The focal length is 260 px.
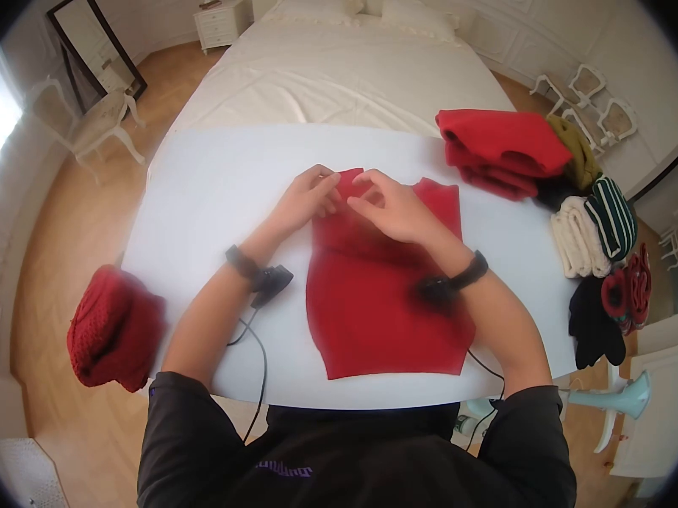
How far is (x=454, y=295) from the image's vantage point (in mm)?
339

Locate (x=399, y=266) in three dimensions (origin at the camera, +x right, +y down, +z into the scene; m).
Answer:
(0.097, 0.021, 0.414)

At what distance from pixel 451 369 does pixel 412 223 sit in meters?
0.249

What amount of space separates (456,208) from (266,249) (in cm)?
34.9

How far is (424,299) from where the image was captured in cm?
36.7

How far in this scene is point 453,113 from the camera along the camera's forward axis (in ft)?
1.533

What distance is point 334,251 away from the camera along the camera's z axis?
425 mm

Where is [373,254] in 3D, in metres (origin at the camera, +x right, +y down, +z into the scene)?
(0.056, 0.001, 0.420)

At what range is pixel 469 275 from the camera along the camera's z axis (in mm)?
319

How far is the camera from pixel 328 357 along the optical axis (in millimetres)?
380

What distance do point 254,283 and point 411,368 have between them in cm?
27.4

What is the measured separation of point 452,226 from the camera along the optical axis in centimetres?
45.3

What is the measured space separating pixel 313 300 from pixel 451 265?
0.216 m

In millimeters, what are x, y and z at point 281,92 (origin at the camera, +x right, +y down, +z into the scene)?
(-266, -758, 1027)

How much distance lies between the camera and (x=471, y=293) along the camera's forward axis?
323mm

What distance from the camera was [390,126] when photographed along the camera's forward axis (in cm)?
102.4
